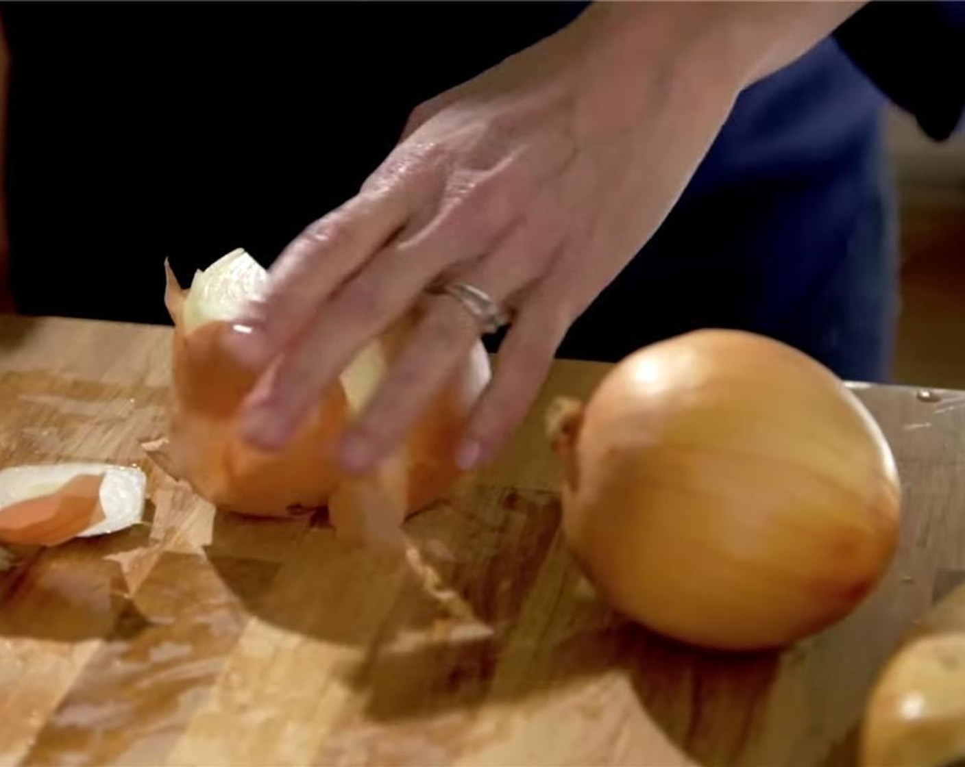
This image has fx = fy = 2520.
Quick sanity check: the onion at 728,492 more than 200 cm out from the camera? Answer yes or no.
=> No
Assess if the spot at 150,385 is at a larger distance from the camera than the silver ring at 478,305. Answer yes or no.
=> Yes
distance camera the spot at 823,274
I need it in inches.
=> The spot at 823,274 sits about 36.3 in away.
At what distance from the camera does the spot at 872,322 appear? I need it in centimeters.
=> Maybe 94.0 cm.
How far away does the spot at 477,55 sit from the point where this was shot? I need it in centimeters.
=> Around 86.2 cm.
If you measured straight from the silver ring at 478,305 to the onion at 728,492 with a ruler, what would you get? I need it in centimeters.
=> It comes to 10.5 cm.
